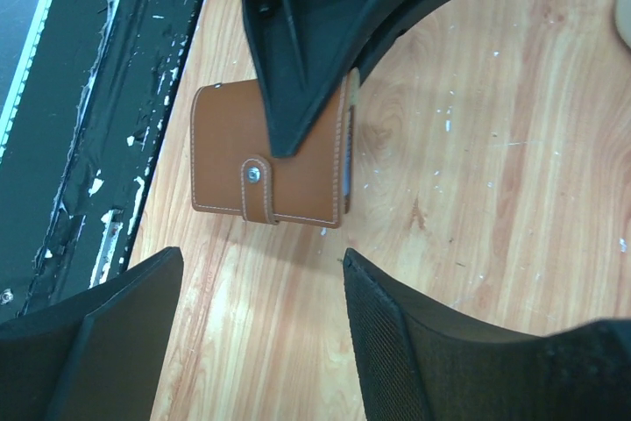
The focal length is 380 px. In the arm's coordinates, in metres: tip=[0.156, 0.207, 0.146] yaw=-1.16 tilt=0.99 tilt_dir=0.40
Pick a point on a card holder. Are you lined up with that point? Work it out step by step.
Card holder: pixel (254, 186)
Where the gripper would land, going straight down: (264, 256)
Offset right in the picture ≈ -0.005 m
Offset up in the picture ≈ 0.039 m
Picture right, in the arm's axes = (cos(yaw), sin(yaw)) = (cos(-1.16), sin(-1.16)) = (0.399, -0.917)
Picture up, in the arm's axes = (-sin(yaw), cos(yaw)) = (0.917, 0.399)
Move = offset right · picture right + offset up · picture up = -0.005 · (0.399, -0.917) + 0.039 · (0.917, 0.399) = (0.034, 0.020) m
Target = tip + move = (0.156, 0.207) + (0.034, 0.020) = (0.190, 0.227) m
Distance to move = √(0.034² + 0.020²) = 0.039 m
Lined up (within 0.02 m)? 0.039 ≥ 0.02, so no
